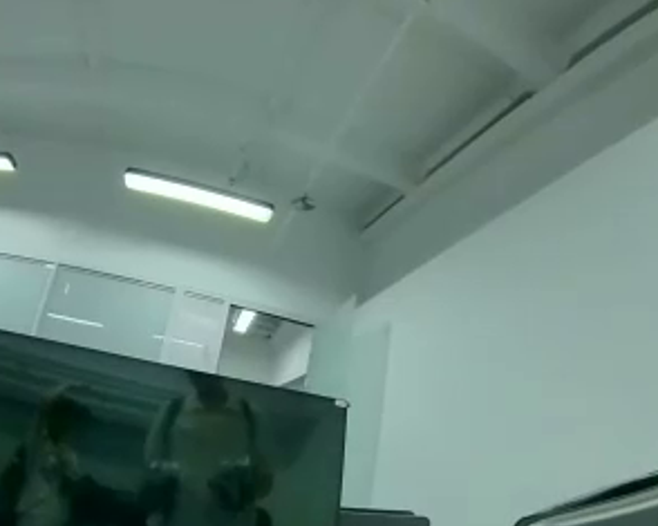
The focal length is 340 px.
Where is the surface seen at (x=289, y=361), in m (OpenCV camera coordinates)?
(-0.383, 0.987, 3.318)

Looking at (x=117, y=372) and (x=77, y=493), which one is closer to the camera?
(x=77, y=493)

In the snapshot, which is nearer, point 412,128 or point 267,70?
point 267,70

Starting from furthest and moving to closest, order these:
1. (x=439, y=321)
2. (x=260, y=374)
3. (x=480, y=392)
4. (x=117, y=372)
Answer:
(x=260, y=374) → (x=439, y=321) → (x=480, y=392) → (x=117, y=372)

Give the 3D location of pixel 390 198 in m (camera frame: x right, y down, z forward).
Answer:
(0.622, -0.664, 3.611)

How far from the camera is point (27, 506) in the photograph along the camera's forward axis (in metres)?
0.251

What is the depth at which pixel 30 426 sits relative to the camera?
31.1 cm

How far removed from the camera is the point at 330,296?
3.517m

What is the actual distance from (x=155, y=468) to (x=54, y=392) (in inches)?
7.45

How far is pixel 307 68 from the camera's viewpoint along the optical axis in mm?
2449

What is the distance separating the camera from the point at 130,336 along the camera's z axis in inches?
99.88

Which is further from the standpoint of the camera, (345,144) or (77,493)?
(345,144)

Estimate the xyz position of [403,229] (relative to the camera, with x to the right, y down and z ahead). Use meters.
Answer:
(0.680, -0.316, 3.228)

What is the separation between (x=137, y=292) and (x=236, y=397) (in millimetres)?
2724

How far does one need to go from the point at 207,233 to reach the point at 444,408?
2.583 meters

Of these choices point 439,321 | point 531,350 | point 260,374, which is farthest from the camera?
point 260,374

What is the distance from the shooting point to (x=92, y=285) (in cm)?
257.0

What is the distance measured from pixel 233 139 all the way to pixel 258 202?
2.368 ft

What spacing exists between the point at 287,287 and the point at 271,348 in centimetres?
63.0

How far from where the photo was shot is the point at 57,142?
2806 mm

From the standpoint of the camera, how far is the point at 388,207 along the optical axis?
356.3 centimetres

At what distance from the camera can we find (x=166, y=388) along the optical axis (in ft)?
1.428

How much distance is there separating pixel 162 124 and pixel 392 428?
3.089 metres
